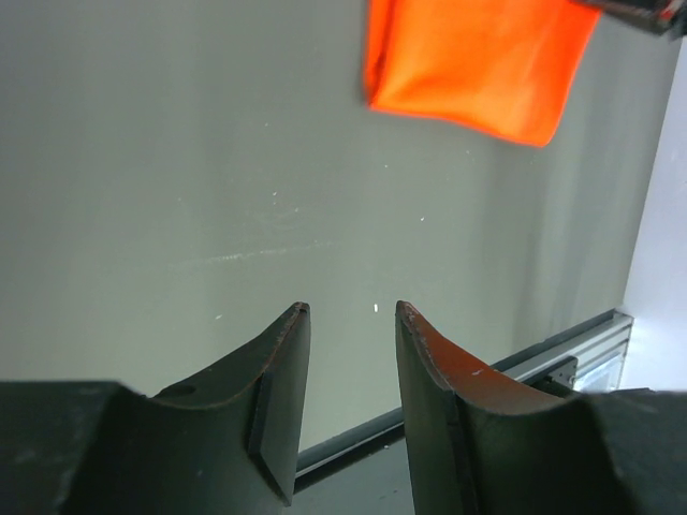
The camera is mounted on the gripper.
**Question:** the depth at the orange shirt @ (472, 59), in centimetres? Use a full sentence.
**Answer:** The orange shirt @ (472, 59) has a depth from the camera of 33.8 cm.

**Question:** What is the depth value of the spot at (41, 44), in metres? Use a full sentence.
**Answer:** The spot at (41, 44) is at a depth of 0.198 m.

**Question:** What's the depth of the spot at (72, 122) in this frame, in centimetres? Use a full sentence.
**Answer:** The spot at (72, 122) is at a depth of 21.2 cm.

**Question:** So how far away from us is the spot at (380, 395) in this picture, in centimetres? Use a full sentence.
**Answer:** The depth of the spot at (380, 395) is 40.8 cm.

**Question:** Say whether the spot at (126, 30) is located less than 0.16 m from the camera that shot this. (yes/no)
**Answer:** No

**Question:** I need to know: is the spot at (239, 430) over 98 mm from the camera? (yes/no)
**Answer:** No

